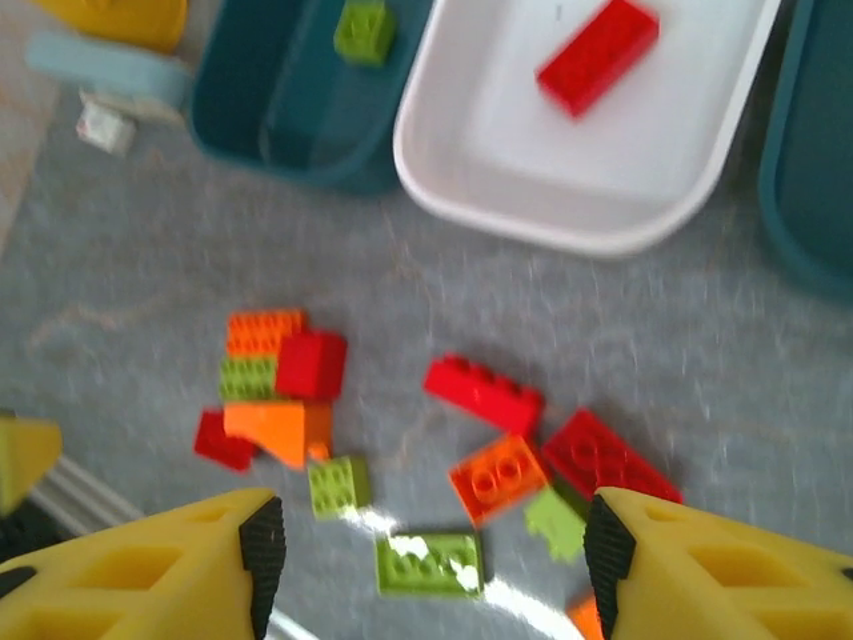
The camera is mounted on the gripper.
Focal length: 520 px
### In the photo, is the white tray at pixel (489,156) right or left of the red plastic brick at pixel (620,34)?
left

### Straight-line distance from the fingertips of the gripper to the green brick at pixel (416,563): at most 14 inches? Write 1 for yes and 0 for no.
1

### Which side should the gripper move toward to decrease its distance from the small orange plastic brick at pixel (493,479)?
right

